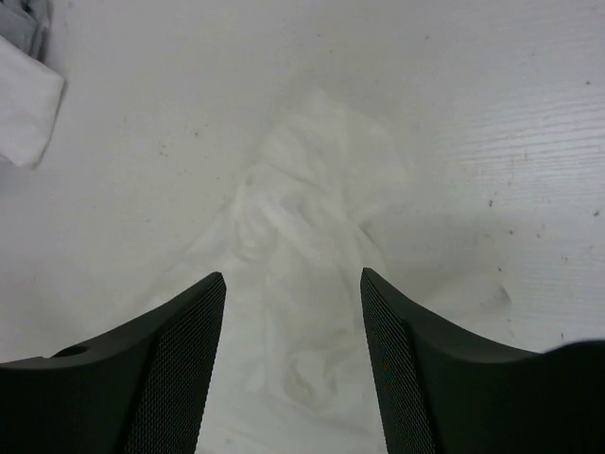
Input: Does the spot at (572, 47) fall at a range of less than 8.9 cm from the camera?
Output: nope
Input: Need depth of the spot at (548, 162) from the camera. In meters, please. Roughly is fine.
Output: Looks like 0.21 m.
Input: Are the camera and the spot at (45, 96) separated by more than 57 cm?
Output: nope
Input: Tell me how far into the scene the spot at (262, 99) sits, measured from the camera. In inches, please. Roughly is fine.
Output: Looks like 11 in.
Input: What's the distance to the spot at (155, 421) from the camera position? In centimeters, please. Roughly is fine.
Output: 8 cm.
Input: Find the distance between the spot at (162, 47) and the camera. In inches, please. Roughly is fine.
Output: Close to 13 in.
